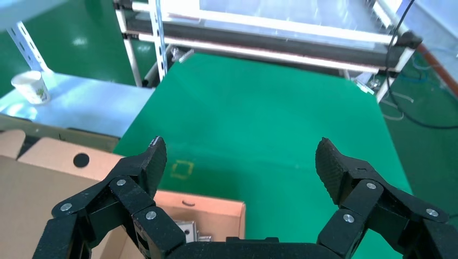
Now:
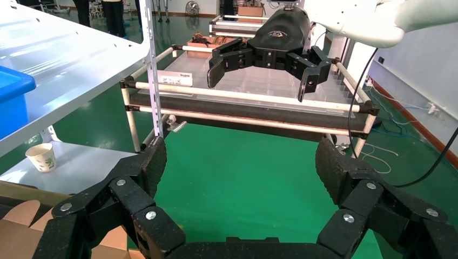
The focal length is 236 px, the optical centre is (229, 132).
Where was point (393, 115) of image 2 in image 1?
[415, 58]
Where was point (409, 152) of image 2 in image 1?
[425, 99]
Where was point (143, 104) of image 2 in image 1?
[142, 30]
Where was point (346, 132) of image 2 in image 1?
[375, 69]
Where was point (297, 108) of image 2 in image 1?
[321, 40]
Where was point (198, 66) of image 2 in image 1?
out of view
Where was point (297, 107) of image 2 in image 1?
[321, 38]
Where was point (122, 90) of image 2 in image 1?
[117, 13]
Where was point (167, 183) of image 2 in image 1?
[175, 117]
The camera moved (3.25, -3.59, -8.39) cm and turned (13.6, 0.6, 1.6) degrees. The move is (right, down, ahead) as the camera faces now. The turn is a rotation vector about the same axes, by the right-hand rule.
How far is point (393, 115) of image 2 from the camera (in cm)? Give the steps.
Same point in image 1: (415, 58)
Lens distortion: small
With the camera's turn undone = (415, 58) rotated by (-13.6, -0.6, -1.6) degrees = (401, 112)
Parallax in x = 401 - 393 = 8 px, too small to triangulate
Estimated depth ≈ 276.0 cm
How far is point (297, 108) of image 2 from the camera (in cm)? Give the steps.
Same point in image 1: (321, 40)
Lens distortion: small
With the camera's turn undone = (321, 40) rotated by (-13.6, -0.6, -1.6) degrees = (311, 98)
Parallax in x = 311 - 297 = 14 px
Pixels from centre = 311 - 229 = 82 px
Depth = (focal length · move right - pixels from centre · move ahead) / parallax = (236 · 3.25 - 82 · (-8.39)) / 14 = (767 - (-687.98)) / 14 = 1454.98 / 14 = 103.9 cm
